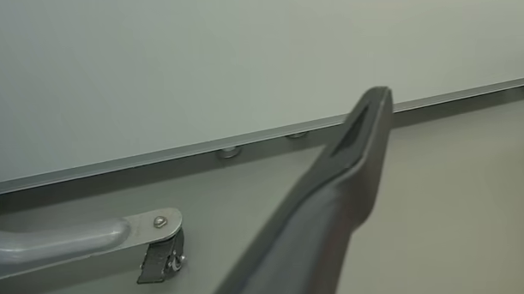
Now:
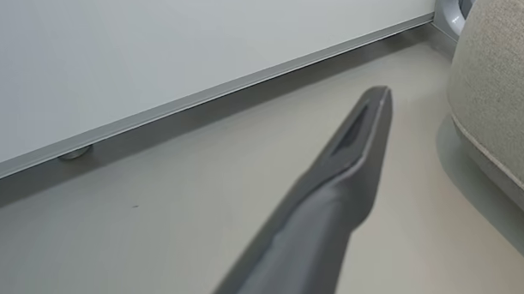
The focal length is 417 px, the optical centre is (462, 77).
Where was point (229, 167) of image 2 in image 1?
[393, 167]
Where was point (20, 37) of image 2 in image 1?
[293, 50]
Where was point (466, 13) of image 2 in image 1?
out of view
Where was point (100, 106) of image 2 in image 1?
[322, 105]
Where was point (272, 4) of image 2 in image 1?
[447, 48]
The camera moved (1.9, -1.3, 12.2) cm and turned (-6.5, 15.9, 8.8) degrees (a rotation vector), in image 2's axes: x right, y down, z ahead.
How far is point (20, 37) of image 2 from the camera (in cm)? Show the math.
Same point in image 1: (293, 50)
Lens distortion: too large to triangulate
Depth by eye ≈ 36.8 cm
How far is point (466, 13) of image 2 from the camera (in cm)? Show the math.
Same point in image 1: out of view, so can't triangulate
Depth by eye ≈ 81.7 cm
